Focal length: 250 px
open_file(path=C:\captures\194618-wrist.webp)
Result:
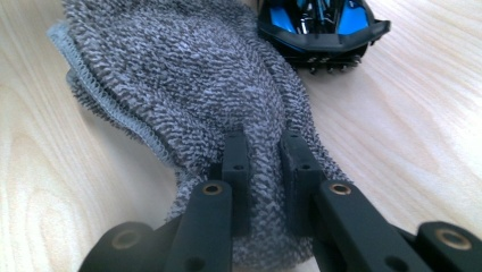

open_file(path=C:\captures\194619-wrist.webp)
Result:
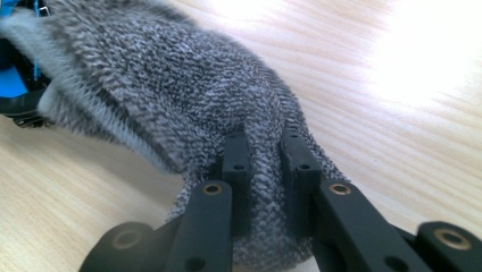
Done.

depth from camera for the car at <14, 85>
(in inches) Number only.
4.9
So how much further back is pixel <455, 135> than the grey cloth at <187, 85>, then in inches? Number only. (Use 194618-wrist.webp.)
1.5
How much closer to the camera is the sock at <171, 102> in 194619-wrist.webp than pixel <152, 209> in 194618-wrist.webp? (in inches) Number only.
0.9
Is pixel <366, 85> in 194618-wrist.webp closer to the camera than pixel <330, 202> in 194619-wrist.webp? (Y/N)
N
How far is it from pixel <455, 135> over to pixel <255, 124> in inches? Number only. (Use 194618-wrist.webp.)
4.6
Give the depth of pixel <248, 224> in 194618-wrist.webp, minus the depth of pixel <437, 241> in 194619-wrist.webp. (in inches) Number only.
0.9
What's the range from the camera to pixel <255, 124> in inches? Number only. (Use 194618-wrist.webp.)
3.7
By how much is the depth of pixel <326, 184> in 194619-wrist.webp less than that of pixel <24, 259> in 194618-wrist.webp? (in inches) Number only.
1.4
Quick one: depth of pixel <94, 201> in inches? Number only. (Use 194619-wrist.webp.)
4.9
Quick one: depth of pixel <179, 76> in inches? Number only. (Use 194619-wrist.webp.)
3.8
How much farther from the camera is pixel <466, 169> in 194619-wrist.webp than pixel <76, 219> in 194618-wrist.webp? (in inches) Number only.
0.9
